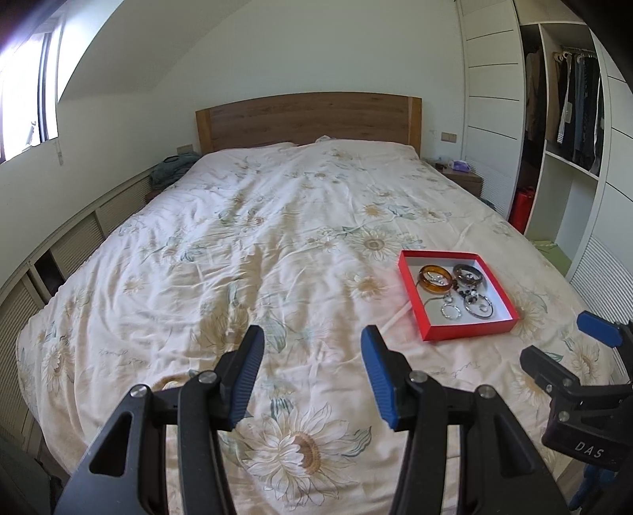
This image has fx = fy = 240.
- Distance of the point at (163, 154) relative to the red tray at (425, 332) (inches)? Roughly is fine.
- ~94in
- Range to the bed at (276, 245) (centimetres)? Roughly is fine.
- Its depth is about 58cm.
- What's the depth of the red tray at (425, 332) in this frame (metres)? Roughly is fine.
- It's 0.34m away.
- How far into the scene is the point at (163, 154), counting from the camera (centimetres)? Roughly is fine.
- It's roughly 176cm from the lens.
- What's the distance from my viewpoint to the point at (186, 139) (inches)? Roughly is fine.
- Somewhere near 69in.
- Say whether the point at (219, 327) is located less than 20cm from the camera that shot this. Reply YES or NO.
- NO.
